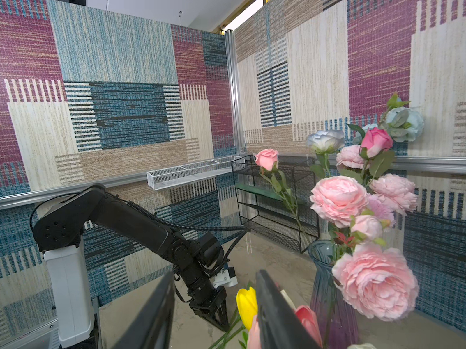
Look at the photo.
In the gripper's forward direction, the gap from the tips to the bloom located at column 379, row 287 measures 75 mm.
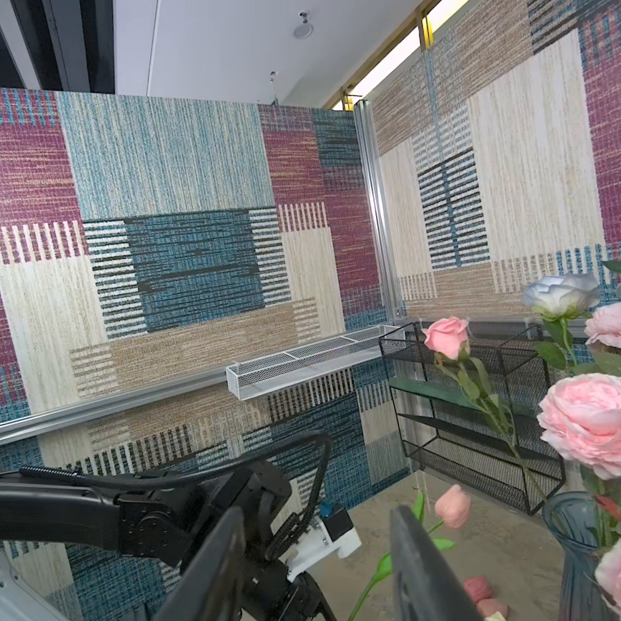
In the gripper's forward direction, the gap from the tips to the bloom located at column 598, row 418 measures 152 mm.
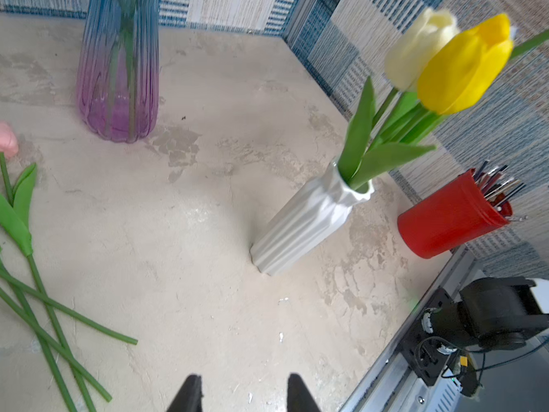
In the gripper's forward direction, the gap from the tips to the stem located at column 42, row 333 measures 129 mm.
